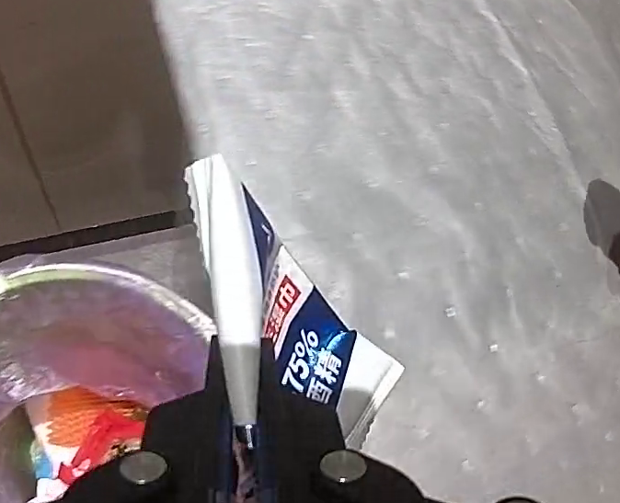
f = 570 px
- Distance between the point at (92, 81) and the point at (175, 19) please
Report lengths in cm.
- The estimated distance from the point at (175, 19) to the point at (92, 81) is 28.9 cm.
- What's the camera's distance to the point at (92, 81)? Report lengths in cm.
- The distance from the camera to the point at (92, 81) comes out to 51.5 cm.
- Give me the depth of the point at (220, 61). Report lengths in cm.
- The z-distance from the camera to the point at (220, 61) is 26.7 cm.
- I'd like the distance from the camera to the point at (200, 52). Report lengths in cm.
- Looking through the camera, the point at (200, 52) is about 26.6 cm away.
